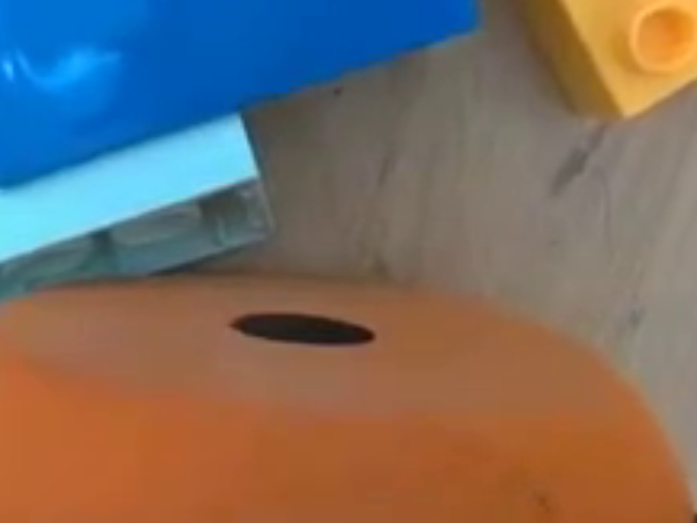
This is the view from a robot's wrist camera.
Say the depth of the point at <435, 72>.
Answer:
About 143 mm.
What's the distance to the point at <563, 210> from the camera position?
Answer:
It's roughly 150 mm from the lens.
Find the depth of the point at <27, 479>.
Answer:
Estimated at 85 mm.
What's the depth of the point at <496, 476> in this frame?
Answer:
Somewhere near 91 mm.
does the point at <534, 152> exceed 74 mm in distance from the camera
Return a boolean.
Answer:
True
From this vantage point, how far off is the point at <281, 149>?
Answer:
About 144 mm from the camera.
How far does the camera sit from the point at <358, 91>?
Answer:
Maybe 143 mm.
